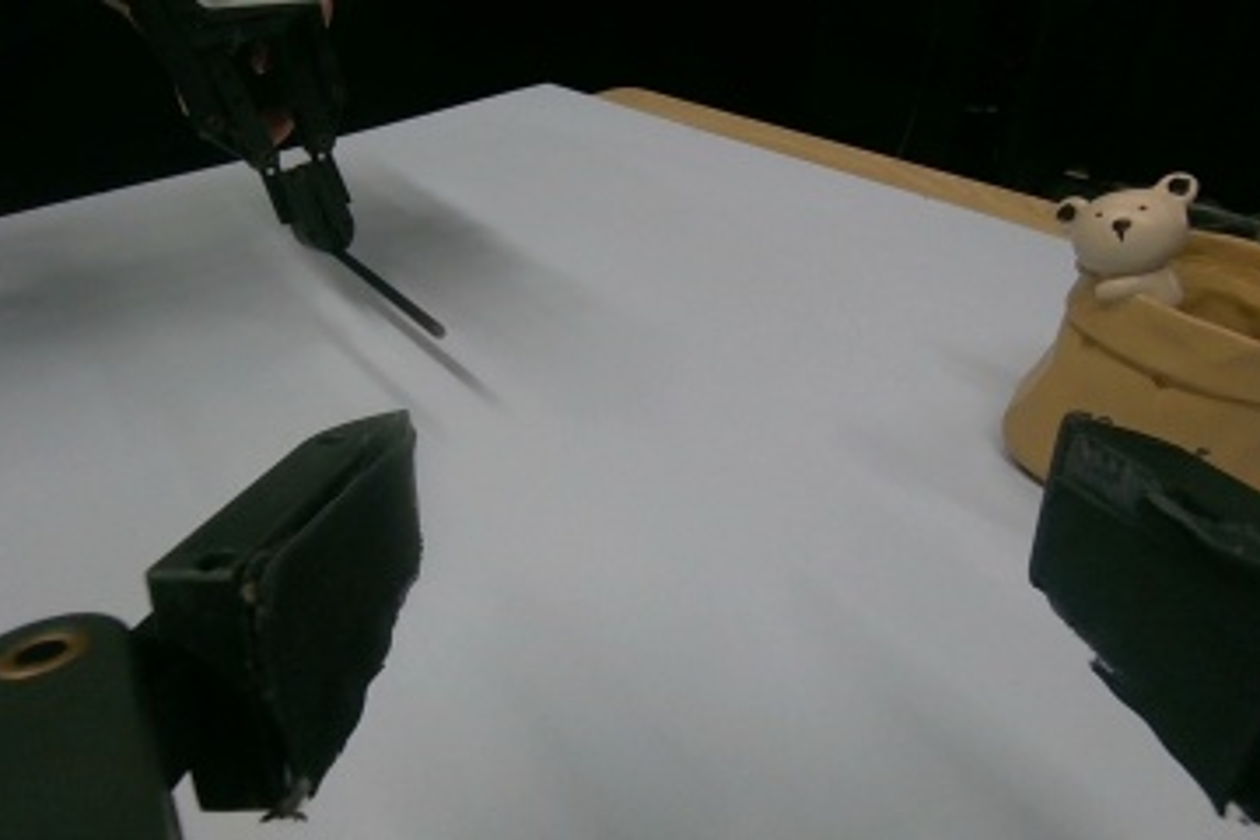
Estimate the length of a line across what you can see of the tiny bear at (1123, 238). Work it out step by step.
True size ≈ 3.1 cm
Opposite edges: (1117, 300), (1128, 189)
Size in the image = √((1128 − 1117)² + (300 − 189)²) = 112 px
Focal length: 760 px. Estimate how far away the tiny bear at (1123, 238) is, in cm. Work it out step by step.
Distance from the camera = focal length × true size ÷ size in the image = 760 × 3.1 ÷ 112 = 21.0 cm
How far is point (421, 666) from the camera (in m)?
0.219
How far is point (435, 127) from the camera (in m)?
0.607
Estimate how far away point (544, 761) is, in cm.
19.6
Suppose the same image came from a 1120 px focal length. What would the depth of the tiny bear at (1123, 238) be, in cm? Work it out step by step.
Distance from the camera = focal length × true size ÷ size in the image = 1120 × 3.1 ÷ 112 = 31.0 cm
